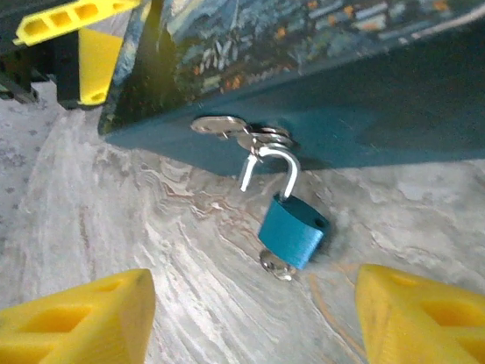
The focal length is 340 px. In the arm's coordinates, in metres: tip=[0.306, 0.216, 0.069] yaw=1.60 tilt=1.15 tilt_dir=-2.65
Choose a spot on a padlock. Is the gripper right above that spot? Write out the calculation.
Padlock: pixel (292, 231)
Going straight down, the gripper lands at: (357, 298)
Error right in the image ≈ -0.010 m
Error up in the image ≈ 0.023 m
Image right, in the arm's axes = (cos(yaw), sin(yaw)) = (cos(1.60), sin(1.60)) = (-0.029, 1.000)
Image up, in the arm's axes = (-sin(yaw), cos(yaw)) = (-1.000, -0.029)
Move = error right · image right + error up · image up = -0.010 · (-0.029, 1.000) + 0.023 · (-1.000, -0.029) = (-0.023, -0.011) m
New position = tip + move = (0.306, 0.216) + (-0.023, -0.011) = (0.283, 0.205) m
Length of the move = √((-0.023)² + (-0.011)²) = 0.025 m
Lined up (within 0.02 m)? 0.025 ≥ 0.02, so no
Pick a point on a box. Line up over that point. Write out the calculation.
Box: pixel (390, 118)
Going straight down, the gripper lands at: (357, 298)
Error right in the image ≈ 0.042 m
Error up in the image ≈ 0.038 m
Image right, in the arm's axes = (cos(yaw), sin(yaw)) = (cos(1.60), sin(1.60)) = (-0.029, 1.000)
Image up, in the arm's axes = (-sin(yaw), cos(yaw)) = (-1.000, -0.029)
Move = error right · image right + error up · image up = 0.042 · (-0.029, 1.000) + 0.038 · (-1.000, -0.029) = (-0.039, 0.041) m
New position = tip + move = (0.306, 0.216) + (-0.039, 0.041) = (0.267, 0.257) m
Length of the move = √((-0.039)² + 0.041²) = 0.057 m
Lined up to begin with (within 0.02 m)? 0.057 ≥ 0.02, so no
